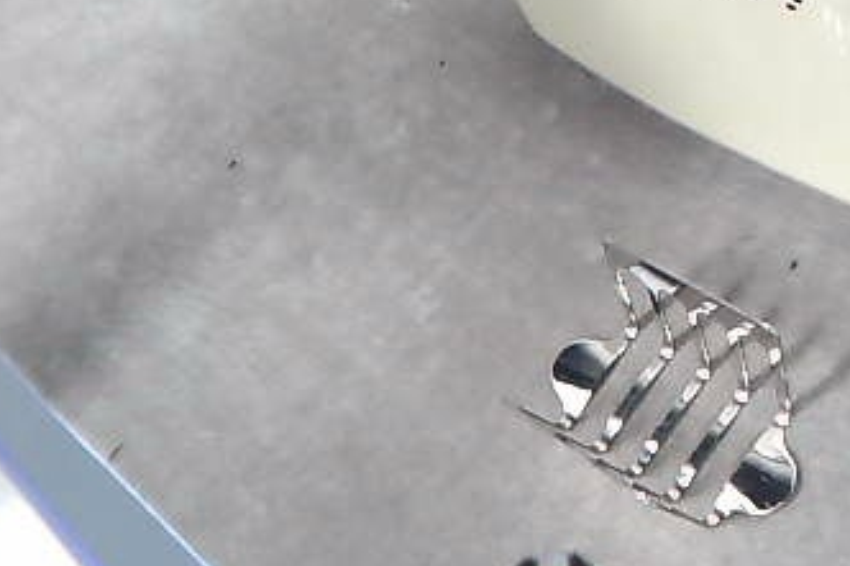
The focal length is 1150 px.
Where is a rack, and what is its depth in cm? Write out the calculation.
Pixel: (672, 398)
Edges: (572, 341), (797, 458)
Size in the image = √((797 − 572)² + (458 − 341)²) = 254 px
Physical size ≈ 10.7 cm
Depth = focal length × physical size / size in the image = 1150 × 10.7 / 254 = 48.4 cm
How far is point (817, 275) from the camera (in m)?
0.462
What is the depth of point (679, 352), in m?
0.471
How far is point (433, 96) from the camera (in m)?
0.564
